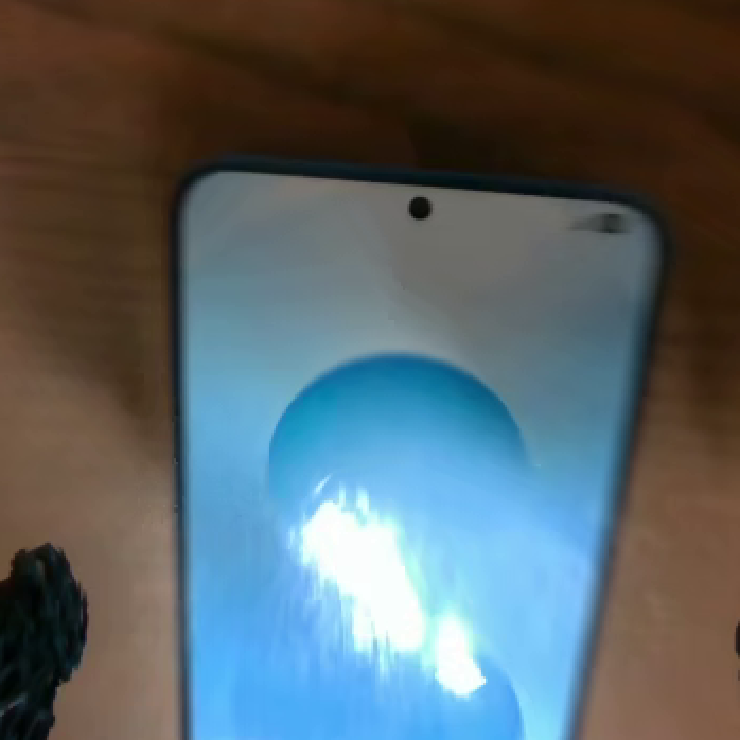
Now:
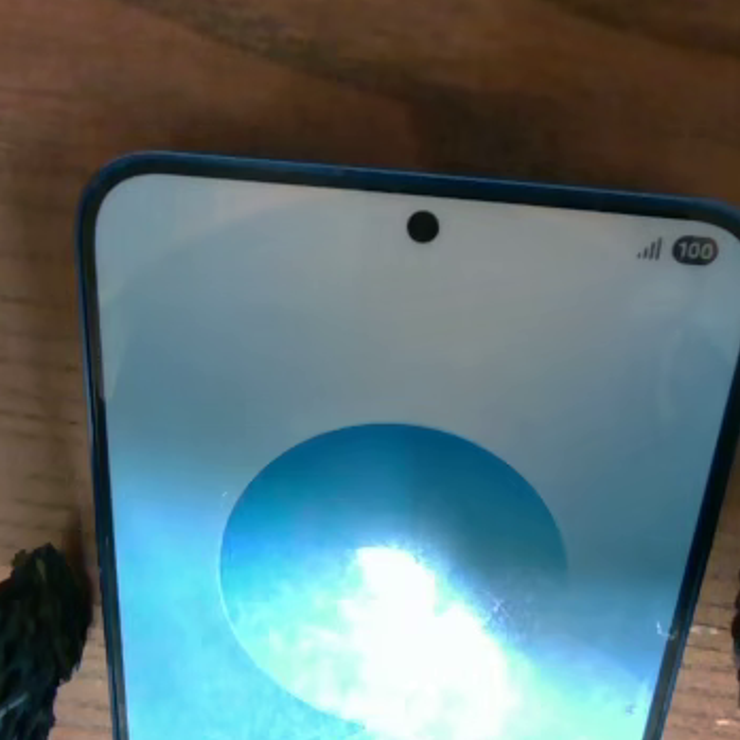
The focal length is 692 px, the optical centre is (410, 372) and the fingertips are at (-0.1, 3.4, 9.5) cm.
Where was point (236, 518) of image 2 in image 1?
[280, 431]
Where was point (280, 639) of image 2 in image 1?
[307, 552]
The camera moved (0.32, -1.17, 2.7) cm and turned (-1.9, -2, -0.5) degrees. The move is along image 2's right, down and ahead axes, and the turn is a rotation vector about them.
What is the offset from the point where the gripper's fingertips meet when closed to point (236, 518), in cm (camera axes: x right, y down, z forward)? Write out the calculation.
Match in image 1: (280, 431)
Lens distortion: small
Corrected for the turn = (280, 431) rotated by (1.9, 2, 0.5) degrees = (305, 407)
Parallax in y = 407 − 518 = -111 px
Pixels from centre = 407 − 372 = 35 px
Depth = (focal length × move down − pixels from centre × move ahead) / parallax = (692 × (-1.17) − 35 × 2.7) / (-111) = (-809.64 − 94.5) / (-111) = -904.14 / (-111) = 8.1 cm
Right of the camera = (x − centre x) × depth / focal length = (236 − 410) × 8.1 / 692 = -2.0 cm
Down from the camera = (y − centre y) × depth / focal length = (518 − 372) × 8.1 / 692 = 1.7 cm
Offset = (right, down, depth) − fingertips = (-2.0, 1.7, 8.1) − (-0.1, 3.4, 9.5) = (-1.9, -1.7, -1.4) cm
Between the fingers? no
